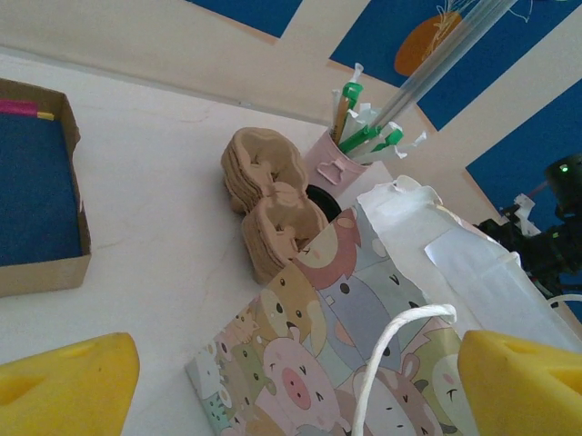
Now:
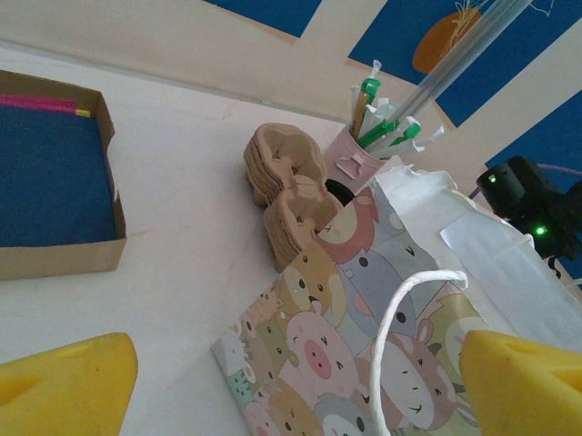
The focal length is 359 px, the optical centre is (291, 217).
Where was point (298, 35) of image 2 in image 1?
[278, 36]
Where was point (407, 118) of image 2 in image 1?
[390, 124]
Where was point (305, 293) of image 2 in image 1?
[282, 318]
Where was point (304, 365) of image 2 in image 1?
[282, 394]
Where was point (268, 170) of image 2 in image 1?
[246, 177]
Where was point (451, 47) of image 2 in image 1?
[432, 50]
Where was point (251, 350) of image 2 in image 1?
[227, 373]
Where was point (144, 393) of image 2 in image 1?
hidden
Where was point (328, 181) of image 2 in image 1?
[309, 187]
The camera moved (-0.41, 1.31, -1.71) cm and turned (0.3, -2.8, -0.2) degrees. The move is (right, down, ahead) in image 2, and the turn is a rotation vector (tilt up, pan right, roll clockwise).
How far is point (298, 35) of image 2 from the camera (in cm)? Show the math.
In image 1: (278, 36)
Lens distortion: small
Without the rotation = (278, 36) rotated by (-0.3, 2.8, 0.2) degrees = (296, 38)
Shift in y = 38 - 35 = 3 px, too small to triangulate
Depth by eye: about 64.5 cm
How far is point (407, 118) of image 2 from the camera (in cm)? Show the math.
In image 1: (390, 124)
Lens distortion: small
Without the rotation = (390, 124) rotated by (-0.3, 2.8, 0.2) degrees = (409, 125)
Shift in y = 125 - 118 = 7 px, too small to triangulate
Depth by eye: about 49.2 cm
